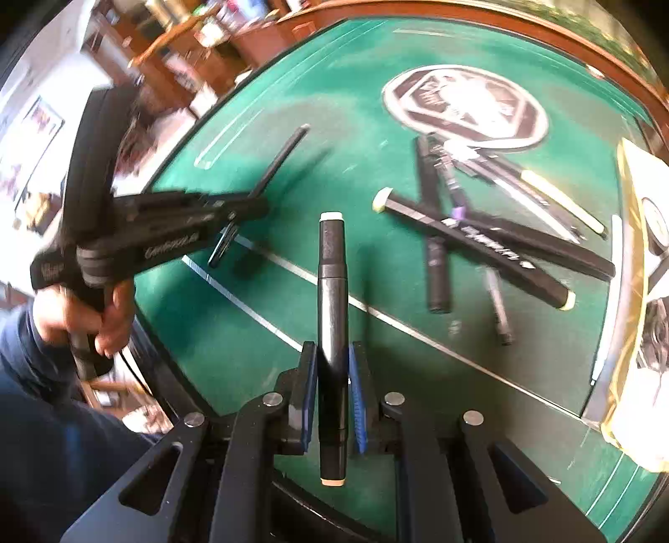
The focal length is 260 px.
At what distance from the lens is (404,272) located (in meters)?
0.163

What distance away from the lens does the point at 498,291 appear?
0.140 metres

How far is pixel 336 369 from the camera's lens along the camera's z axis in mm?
113

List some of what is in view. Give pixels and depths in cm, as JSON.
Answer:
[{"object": "thick black marker", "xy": [333, 301], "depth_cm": 12.1}]

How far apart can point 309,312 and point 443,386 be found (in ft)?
0.325

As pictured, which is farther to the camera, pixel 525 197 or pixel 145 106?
pixel 145 106

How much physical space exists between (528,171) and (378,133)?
0.144 metres

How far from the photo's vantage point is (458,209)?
5.56 inches

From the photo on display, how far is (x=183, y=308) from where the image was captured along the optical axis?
21.1 centimetres

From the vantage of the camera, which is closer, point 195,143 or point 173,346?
point 173,346

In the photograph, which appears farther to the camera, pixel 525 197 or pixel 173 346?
pixel 173 346

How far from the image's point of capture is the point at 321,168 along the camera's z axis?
21.7cm

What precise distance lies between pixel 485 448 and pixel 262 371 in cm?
15.0

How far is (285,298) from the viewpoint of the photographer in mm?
182

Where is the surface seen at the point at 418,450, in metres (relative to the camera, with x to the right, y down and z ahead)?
(0.022, 0.045, 0.055)

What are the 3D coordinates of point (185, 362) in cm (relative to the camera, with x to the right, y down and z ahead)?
(-13.0, 7.1, 19.1)

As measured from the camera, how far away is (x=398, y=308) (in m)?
0.157

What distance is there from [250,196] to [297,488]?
21.9 cm
